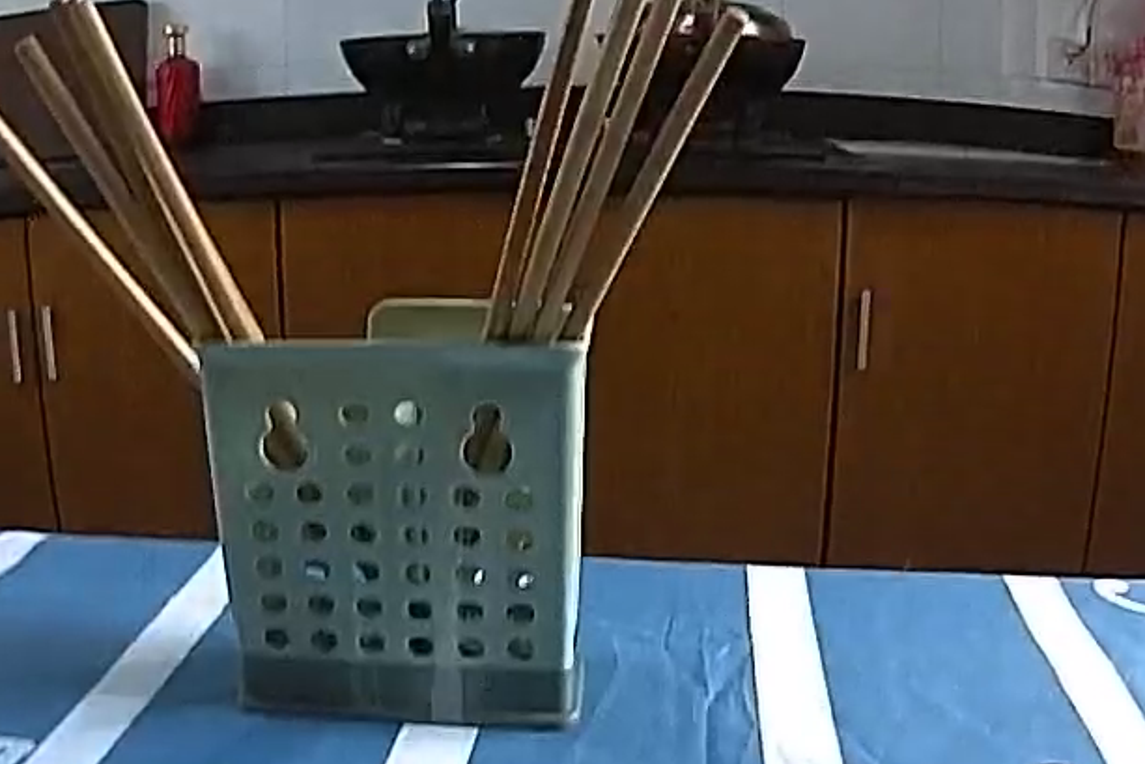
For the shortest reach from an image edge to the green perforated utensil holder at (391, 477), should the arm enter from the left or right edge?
Left.

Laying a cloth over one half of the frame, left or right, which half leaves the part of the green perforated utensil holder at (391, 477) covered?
Left.

